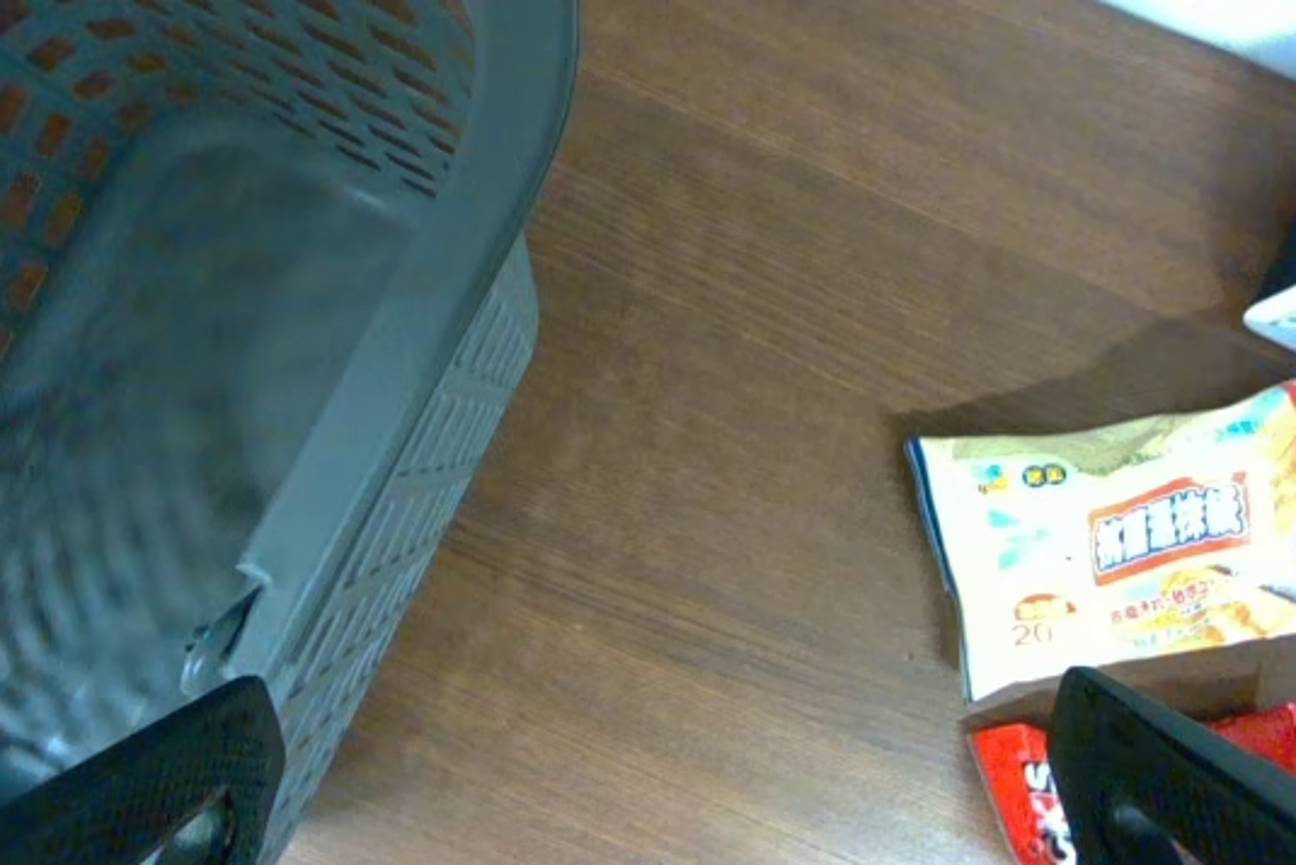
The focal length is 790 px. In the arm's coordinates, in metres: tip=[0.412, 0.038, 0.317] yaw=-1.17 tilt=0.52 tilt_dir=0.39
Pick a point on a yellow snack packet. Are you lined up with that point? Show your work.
Yellow snack packet: pixel (1166, 534)
Where the gripper would land: (667, 540)
Offset right in the image ≈ 0.246 m
Offset up in the image ≈ 0.007 m
Image right, in the arm's axes = (cos(yaw), sin(yaw)) = (cos(-1.17), sin(-1.17)) = (0.390, -0.921)
Image up, in the arm's axes = (-sin(yaw), cos(yaw)) = (0.921, 0.390)
Move = offset right × image right + offset up × image up = 0.246 × (0.390, -0.921) + 0.007 × (0.921, 0.390) = (0.102, -0.224) m
Target = tip + move = (0.412, 0.038) + (0.102, -0.224) = (0.514, -0.186) m
Length of the move = √(0.102² + (-0.224)²) = 0.246 m
Lined up (within 0.02 m)? 0.246 ≥ 0.02, so no
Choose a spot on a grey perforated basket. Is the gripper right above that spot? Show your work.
Grey perforated basket: pixel (219, 180)
Where the gripper would land: (667, 540)
Offset right in the image ≈ -0.233 m
Offset up in the image ≈ 0.185 m
Image right, in the arm's axes = (cos(yaw), sin(yaw)) = (cos(-1.17), sin(-1.17)) = (0.390, -0.921)
Image up, in the arm's axes = (-sin(yaw), cos(yaw)) = (0.921, 0.390)
Move = offset right × image right + offset up × image up = -0.233 × (0.390, -0.921) + 0.185 × (0.921, 0.390) = (0.080, 0.287) m
Target = tip + move = (0.412, 0.038) + (0.080, 0.287) = (0.492, 0.325) m
Length of the move = √(0.080² + 0.287²) = 0.298 m
Lined up (within 0.02 m)? 0.298 ≥ 0.02, so no
